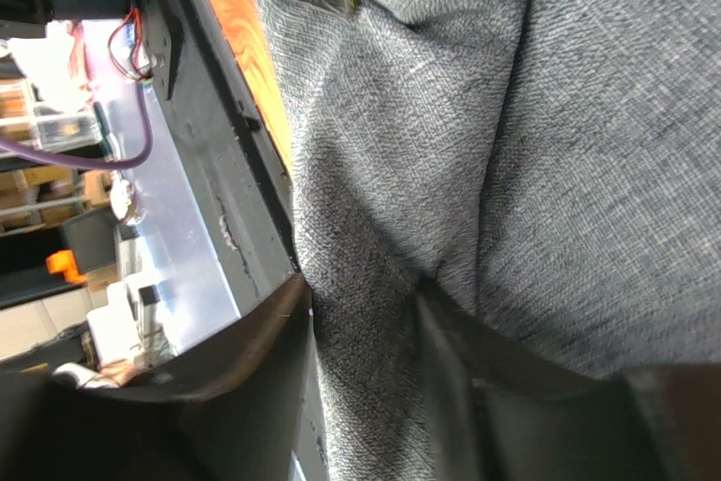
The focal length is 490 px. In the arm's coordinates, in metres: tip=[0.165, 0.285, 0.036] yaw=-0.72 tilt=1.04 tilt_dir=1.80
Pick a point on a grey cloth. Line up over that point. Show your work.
Grey cloth: pixel (575, 115)
Spot straight below the gripper: (430, 261)
Gap right in the image ~ 0.047 m
Gap up in the image ~ 0.054 m
Image right, in the arm's axes = (cos(yaw), sin(yaw)) = (cos(-0.72), sin(-0.72)) = (0.752, -0.659)
Image up, in the arm's axes = (-sin(yaw), cos(yaw)) = (0.659, 0.752)
Move = gap right * image right + gap up * image up = 0.047 * (0.752, -0.659) + 0.054 * (0.659, 0.752) = (0.071, 0.010) m
Target = tip + move = (0.165, 0.285) + (0.071, 0.010) = (0.236, 0.295) m
Length of the move = sqrt(0.071**2 + 0.010**2) = 0.072 m
Already lined up (within 0.02 m)? 0.072 >= 0.02, so no
